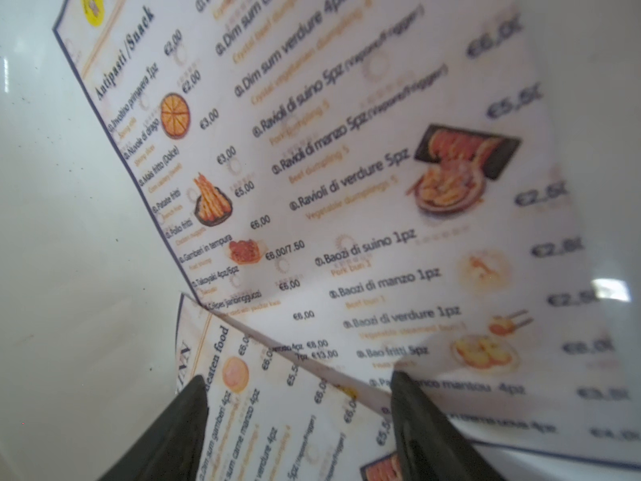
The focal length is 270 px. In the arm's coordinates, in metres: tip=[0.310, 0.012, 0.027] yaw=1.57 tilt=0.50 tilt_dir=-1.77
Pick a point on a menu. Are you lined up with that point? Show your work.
Menu: pixel (286, 428)
Where the gripper would land: (320, 361)
Error right in the image: about -0.012 m
Error up in the image: about -0.033 m
Image right, in the arm's axes = (cos(yaw), sin(yaw)) = (cos(1.57), sin(1.57)) = (0.001, 1.000)
Image up, in the arm's axes = (-sin(yaw), cos(yaw)) = (-1.000, 0.001)
Move = error right * image right + error up * image up = -0.012 * (0.001, 1.000) + (-0.033) * (-1.000, 0.001) = (0.033, -0.012) m
New position = tip + move = (0.310, 0.012) + (0.033, -0.012) = (0.343, 0.000) m
Distance to move = sqrt(0.033^2 + (-0.012)^2) = 0.035 m
Lined up (within 0.02 m)? 0.035 >= 0.02, so no
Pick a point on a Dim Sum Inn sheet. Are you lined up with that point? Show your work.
Dim Sum Inn sheet: pixel (331, 139)
Where the gripper would land: (320, 361)
Error right in the image: about 0.002 m
Error up in the image: about 0.079 m
Image right, in the arm's axes = (cos(yaw), sin(yaw)) = (cos(1.57), sin(1.57)) = (0.001, 1.000)
Image up, in the arm's axes = (-sin(yaw), cos(yaw)) = (-1.000, 0.001)
Move = error right * image right + error up * image up = 0.002 * (0.001, 1.000) + 0.079 * (-1.000, 0.001) = (-0.079, 0.002) m
New position = tip + move = (0.310, 0.012) + (-0.079, 0.002) = (0.231, 0.014) m
Distance to move = sqrt((-0.079)^2 + 0.002^2) = 0.079 m
Lined up (within 0.02 m)? 0.079 >= 0.02, so no
